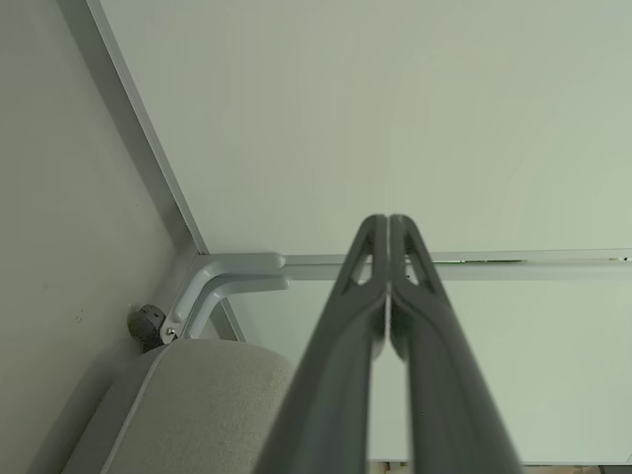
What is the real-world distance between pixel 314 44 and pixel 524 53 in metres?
0.283

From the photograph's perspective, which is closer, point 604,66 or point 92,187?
point 604,66

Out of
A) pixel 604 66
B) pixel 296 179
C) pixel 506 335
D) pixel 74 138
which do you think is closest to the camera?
pixel 604 66

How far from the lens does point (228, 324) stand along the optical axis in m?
1.047

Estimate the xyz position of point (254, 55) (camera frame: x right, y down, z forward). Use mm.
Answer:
(-84, -252, 610)

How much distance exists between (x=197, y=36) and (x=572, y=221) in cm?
66.7

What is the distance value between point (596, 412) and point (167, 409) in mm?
1082

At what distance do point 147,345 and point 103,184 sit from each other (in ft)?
0.942

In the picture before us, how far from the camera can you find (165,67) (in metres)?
0.643

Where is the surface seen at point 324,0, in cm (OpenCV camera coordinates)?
(1.0, -30.2, 54.3)

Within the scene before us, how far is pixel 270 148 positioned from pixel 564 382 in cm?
90.1

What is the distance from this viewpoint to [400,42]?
22.21 inches

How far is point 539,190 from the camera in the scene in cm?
68.8

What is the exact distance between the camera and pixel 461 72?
1.895 ft

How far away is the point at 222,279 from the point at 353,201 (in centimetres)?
32.9

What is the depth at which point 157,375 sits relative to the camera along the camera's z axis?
0.660m

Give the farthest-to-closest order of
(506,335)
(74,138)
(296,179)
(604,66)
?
(506,335)
(296,179)
(74,138)
(604,66)

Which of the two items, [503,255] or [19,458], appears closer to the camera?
[19,458]

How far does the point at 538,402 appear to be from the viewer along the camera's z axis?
110.4 centimetres

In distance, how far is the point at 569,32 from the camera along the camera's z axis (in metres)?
0.513

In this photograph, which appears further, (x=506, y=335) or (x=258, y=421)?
(x=506, y=335)

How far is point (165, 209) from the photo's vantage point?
87.8 cm

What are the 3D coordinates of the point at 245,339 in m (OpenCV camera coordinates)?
(-0.162, 0.240, 1.081)
